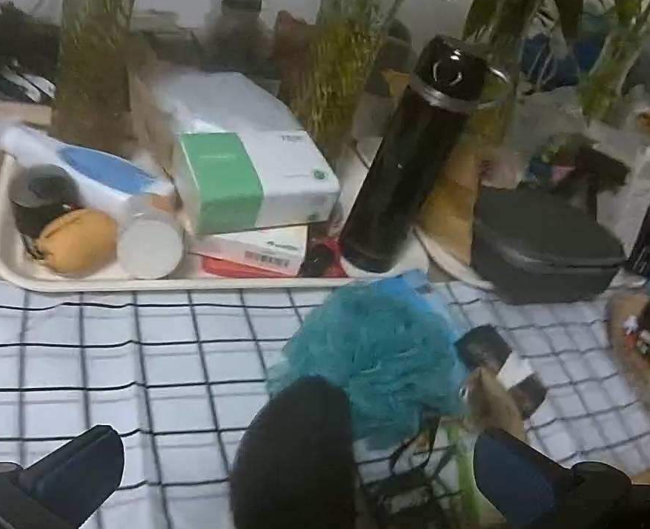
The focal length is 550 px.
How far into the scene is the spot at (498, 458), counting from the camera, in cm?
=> 11.7 cm
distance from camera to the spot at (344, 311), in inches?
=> 14.4 in
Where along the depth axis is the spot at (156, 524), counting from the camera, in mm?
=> 295 mm
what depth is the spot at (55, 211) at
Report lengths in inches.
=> 16.7 in
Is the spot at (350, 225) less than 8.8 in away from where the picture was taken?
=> No
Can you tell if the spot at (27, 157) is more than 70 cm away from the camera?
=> No
